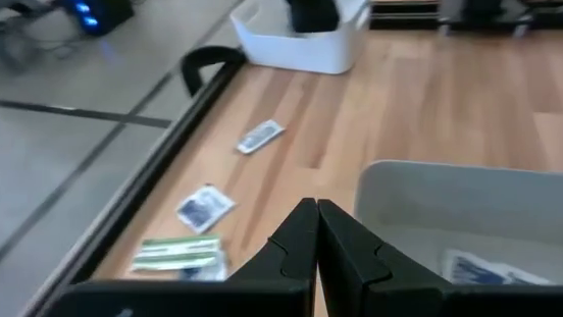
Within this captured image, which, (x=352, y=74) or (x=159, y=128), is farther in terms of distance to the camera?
(x=159, y=128)

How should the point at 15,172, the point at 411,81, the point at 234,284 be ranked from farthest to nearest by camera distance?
the point at 15,172
the point at 411,81
the point at 234,284

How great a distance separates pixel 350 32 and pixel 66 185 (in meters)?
1.96

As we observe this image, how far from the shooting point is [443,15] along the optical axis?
20.36 inches

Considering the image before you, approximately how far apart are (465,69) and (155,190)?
441mm

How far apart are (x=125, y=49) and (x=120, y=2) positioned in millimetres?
620

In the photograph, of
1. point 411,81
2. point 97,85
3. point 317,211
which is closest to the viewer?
point 317,211

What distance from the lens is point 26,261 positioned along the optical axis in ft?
5.09

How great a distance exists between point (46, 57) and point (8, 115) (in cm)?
90.1

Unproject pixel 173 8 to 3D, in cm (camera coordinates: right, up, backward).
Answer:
(-113.5, 158.6, -352.2)

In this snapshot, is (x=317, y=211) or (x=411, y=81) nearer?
(x=317, y=211)

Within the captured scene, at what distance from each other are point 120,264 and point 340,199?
0.23 m

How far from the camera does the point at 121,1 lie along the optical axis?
3.25 metres

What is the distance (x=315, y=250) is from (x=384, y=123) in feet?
1.18

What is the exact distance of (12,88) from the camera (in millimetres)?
2829

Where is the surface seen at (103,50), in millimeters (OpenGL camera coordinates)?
(-1624, 989, -3055)

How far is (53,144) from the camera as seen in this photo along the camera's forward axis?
7.173ft

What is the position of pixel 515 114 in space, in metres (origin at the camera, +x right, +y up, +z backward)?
(0.275, 0.051, -0.377)

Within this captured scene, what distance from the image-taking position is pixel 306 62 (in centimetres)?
50.1

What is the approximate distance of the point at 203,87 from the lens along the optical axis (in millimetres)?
509

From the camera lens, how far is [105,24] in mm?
3207

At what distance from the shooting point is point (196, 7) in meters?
3.42
